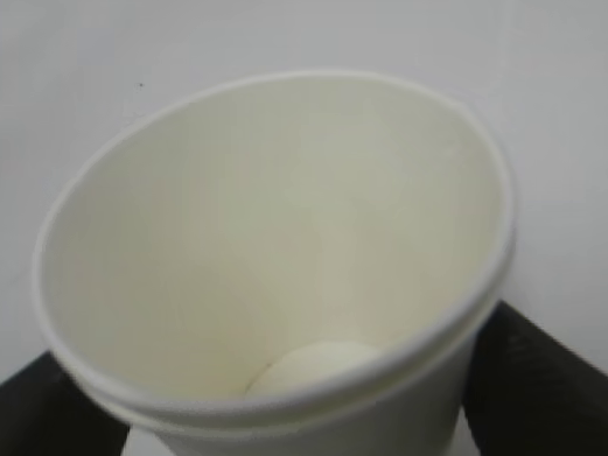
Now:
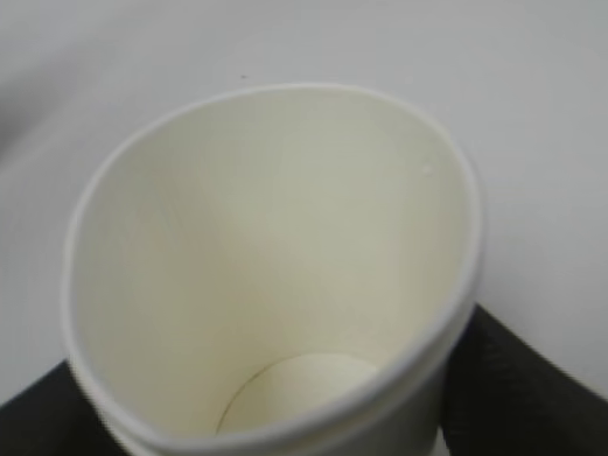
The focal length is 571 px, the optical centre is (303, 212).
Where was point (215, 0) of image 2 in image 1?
[112, 11]
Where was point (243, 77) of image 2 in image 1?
[143, 86]
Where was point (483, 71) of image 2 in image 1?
[375, 62]
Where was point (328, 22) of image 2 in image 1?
[226, 25]
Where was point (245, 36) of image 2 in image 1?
[144, 45]
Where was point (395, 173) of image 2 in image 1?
[252, 163]
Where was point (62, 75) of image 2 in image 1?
out of view
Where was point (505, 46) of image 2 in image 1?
[395, 35]
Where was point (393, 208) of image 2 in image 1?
[257, 197]
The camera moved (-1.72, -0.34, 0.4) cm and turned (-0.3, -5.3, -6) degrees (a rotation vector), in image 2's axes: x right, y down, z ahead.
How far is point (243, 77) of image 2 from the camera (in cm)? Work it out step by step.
Match in image 1: (143, 86)
Lens distortion: small
Corrected for the turn = (143, 86) rotated by (0.3, 5.3, 6) degrees = (212, 72)
Shift in x = 212 - 243 = -31 px
Pixels from centre = 212 - 303 = -91 px
Depth = (focal length * move right - pixels from centre * move ahead) / shift = (571 * (-1.72) - (-91) * 0.4) / (-31) = (-982.12 - (-36.4)) / (-31) = -945.72 / (-31) = 30.5 cm
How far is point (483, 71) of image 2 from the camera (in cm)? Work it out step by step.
Match in image 1: (375, 62)
Lens distortion: small
Corrected for the turn = (375, 62) rotated by (0.3, 5.3, 6) degrees = (445, 67)
Shift in x = 445 - 483 = -38 px
Pixels from centre = 445 - 303 = 142 px
Depth = (focal length * move right - pixels from centre * move ahead) / shift = (571 * (-1.72) - 142 * 0.4) / (-38) = (-982.12 - 56.8) / (-38) = -1038.92 / (-38) = 27.3 cm
